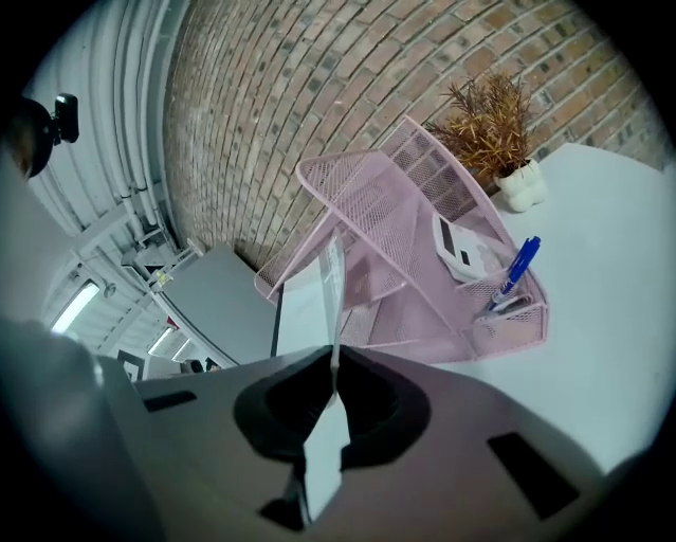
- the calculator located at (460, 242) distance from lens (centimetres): 19
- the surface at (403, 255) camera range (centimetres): 12
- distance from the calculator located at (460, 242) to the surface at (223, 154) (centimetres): 94
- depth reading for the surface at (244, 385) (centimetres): 5
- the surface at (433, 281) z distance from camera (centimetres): 13
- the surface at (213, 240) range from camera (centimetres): 111
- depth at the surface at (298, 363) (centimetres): 8
